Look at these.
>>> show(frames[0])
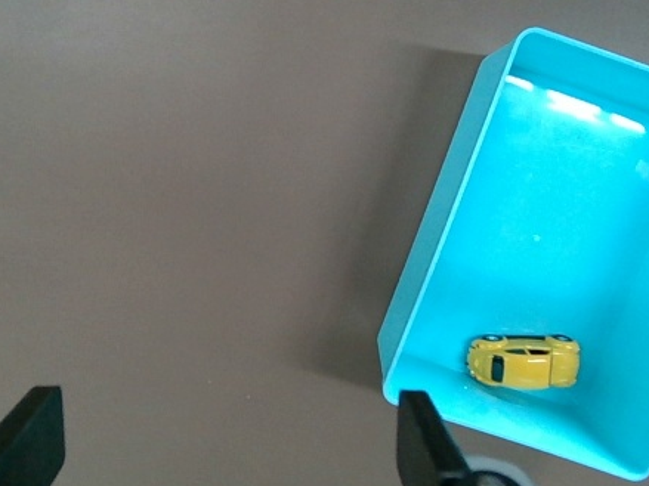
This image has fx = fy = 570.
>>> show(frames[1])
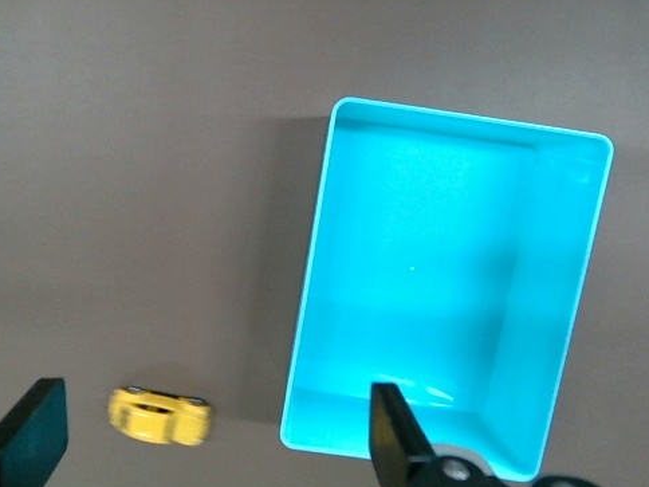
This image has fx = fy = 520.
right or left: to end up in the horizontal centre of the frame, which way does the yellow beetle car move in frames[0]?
left
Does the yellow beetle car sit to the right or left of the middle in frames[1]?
left
